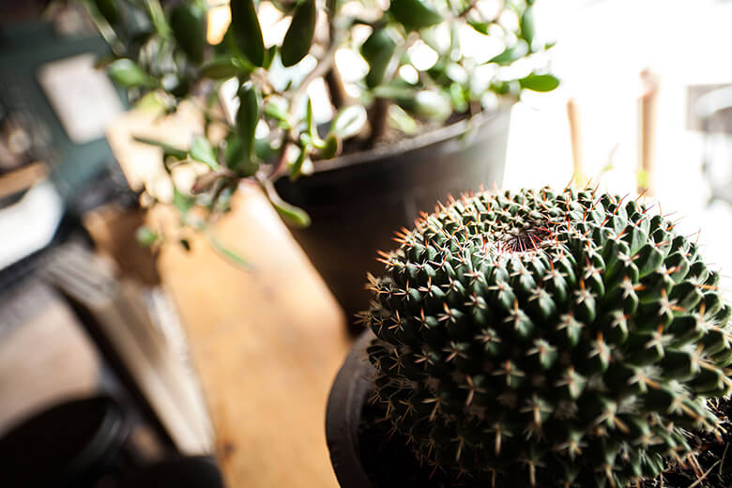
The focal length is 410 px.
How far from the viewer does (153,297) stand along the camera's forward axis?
1395mm

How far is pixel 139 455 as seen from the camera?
1.66m

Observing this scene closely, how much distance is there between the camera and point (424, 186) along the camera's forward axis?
1.83ft

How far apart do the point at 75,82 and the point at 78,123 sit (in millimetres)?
416

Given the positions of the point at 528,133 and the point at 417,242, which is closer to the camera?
the point at 417,242

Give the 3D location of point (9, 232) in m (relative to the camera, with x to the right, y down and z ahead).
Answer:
(-3.17, -0.10, 3.65)

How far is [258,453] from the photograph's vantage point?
536 millimetres

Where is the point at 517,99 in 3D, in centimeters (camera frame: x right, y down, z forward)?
(19, -18, 51)

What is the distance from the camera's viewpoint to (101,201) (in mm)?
3213

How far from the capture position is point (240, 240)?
3.66 feet

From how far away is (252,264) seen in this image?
99cm

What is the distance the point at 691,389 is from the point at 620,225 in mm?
113

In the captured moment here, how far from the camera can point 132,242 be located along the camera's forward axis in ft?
3.88

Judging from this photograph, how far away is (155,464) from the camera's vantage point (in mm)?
975

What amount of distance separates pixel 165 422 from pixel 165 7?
3.28 feet

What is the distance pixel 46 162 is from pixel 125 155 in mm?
3548

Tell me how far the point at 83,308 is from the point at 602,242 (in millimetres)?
991

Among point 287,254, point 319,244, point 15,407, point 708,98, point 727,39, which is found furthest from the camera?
point 15,407

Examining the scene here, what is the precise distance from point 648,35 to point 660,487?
1256mm

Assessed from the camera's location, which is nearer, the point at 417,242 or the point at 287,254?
the point at 417,242

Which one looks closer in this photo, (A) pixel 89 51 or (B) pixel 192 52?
(B) pixel 192 52

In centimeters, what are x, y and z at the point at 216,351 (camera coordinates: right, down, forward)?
(-27, 20, 75)

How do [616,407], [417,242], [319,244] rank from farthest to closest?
[319,244] → [417,242] → [616,407]
